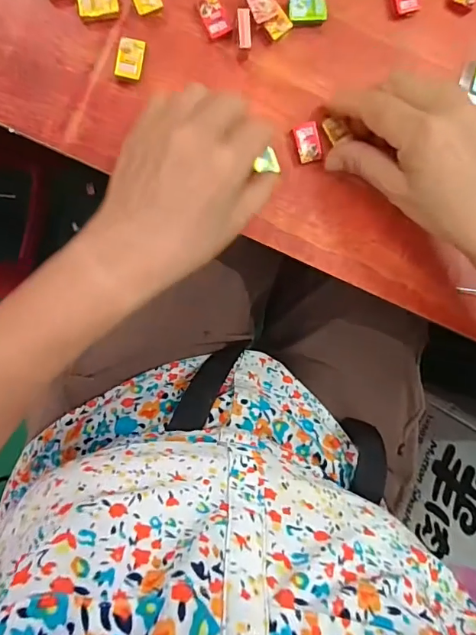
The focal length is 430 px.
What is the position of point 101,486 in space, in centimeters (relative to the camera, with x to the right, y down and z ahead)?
(-7.4, 8.9, 23.6)

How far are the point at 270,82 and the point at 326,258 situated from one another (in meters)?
0.130

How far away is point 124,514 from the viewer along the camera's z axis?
0.219m

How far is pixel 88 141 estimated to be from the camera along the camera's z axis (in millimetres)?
272

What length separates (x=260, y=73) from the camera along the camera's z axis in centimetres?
27.9

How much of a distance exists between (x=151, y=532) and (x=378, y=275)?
21.8 centimetres

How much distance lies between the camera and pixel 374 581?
0.227m

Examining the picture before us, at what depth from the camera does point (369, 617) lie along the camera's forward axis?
0.705ft

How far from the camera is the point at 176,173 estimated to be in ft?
0.669

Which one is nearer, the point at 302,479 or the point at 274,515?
the point at 274,515

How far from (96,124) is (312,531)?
28.0cm

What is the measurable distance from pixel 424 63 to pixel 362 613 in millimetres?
330

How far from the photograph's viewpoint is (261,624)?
196 millimetres

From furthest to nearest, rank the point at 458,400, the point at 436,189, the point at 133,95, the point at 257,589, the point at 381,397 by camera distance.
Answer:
the point at 458,400
the point at 381,397
the point at 133,95
the point at 436,189
the point at 257,589

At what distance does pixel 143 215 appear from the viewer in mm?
210

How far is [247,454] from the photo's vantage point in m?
0.271

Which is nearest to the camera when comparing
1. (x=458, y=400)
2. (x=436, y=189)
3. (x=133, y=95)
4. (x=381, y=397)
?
(x=436, y=189)

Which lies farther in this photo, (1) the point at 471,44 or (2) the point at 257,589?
(1) the point at 471,44

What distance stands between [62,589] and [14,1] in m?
0.330

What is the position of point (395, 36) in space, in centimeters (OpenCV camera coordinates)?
(11.0, -19.7, 28.3)

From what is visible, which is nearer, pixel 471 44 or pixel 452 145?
pixel 452 145

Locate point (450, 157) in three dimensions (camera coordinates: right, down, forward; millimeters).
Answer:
(114, -86, 225)

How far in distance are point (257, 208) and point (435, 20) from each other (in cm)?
19.1
